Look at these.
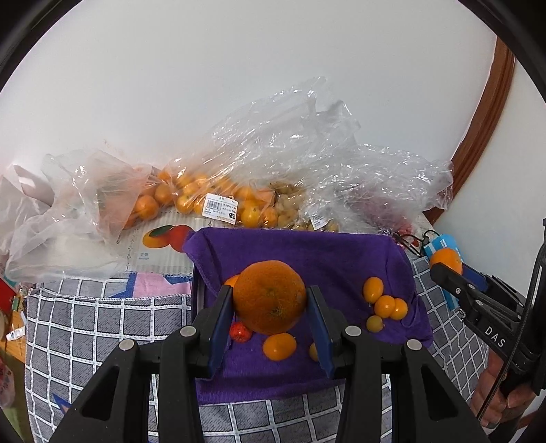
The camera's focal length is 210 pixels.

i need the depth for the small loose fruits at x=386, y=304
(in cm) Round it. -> Roughly 24 cm
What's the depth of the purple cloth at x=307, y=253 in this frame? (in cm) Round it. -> Roughly 31 cm
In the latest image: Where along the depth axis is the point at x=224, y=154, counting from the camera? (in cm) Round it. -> Roughly 28 cm
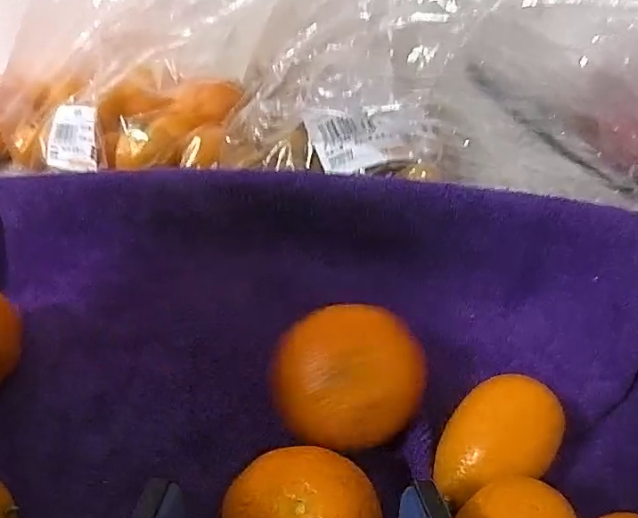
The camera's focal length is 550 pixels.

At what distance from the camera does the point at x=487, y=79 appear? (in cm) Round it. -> Roughly 20 cm
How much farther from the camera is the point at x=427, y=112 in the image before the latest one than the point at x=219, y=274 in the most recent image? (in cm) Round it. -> 12 cm
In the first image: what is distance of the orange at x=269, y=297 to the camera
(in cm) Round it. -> Roughly 10 cm
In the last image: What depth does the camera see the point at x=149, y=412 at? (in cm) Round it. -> Roughly 17 cm
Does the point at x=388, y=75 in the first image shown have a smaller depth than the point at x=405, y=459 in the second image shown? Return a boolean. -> False
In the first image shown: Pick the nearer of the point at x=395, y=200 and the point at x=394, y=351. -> The point at x=394, y=351
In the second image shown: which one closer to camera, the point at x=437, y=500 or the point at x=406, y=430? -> The point at x=437, y=500
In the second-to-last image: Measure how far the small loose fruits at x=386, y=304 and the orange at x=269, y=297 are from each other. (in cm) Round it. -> Roughly 23 cm
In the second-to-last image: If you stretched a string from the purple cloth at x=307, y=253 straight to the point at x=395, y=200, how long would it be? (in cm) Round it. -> Roughly 17 cm
